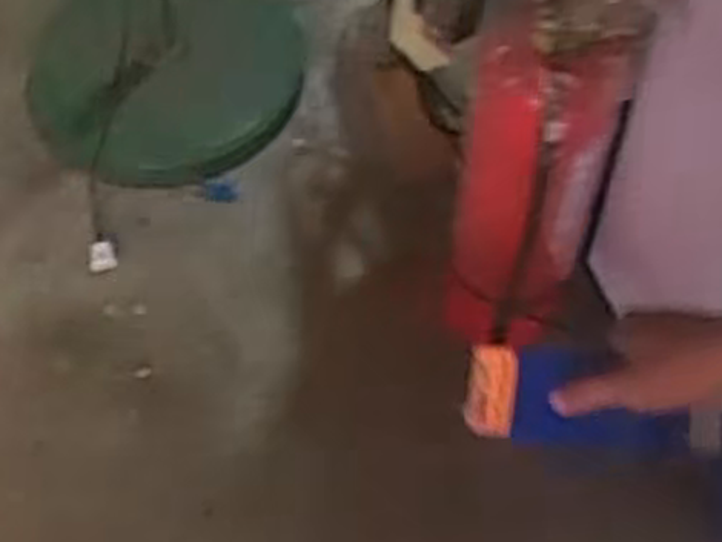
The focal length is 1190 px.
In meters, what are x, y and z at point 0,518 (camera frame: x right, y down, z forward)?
(-0.497, 0.341, 1.629)

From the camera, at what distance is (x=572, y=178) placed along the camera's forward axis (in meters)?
1.383

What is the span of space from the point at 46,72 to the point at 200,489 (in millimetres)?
725

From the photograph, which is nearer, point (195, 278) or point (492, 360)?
point (492, 360)

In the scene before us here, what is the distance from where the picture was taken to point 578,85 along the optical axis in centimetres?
129.4

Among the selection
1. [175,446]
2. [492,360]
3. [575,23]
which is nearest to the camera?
[492,360]

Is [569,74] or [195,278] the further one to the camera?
[195,278]

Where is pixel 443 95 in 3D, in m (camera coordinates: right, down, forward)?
(0.136, -0.289, 2.008)

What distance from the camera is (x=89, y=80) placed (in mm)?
1942

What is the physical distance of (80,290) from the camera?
185.0 cm

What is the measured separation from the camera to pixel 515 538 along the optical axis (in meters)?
1.531

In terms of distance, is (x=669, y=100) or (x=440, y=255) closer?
(x=669, y=100)

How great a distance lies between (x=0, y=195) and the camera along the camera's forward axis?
193.9 centimetres

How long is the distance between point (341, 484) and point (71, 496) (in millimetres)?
378

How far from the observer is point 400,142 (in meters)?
2.017

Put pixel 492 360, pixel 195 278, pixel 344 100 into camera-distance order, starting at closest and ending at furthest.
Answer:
pixel 492 360, pixel 195 278, pixel 344 100

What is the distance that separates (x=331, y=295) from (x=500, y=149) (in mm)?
507

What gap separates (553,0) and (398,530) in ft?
2.265

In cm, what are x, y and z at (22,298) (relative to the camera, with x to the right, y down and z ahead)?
(-52.2, 4.3, 184.4)

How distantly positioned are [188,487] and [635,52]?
0.824 meters

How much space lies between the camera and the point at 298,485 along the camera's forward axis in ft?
5.338

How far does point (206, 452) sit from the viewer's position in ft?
5.488

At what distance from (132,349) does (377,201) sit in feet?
1.503
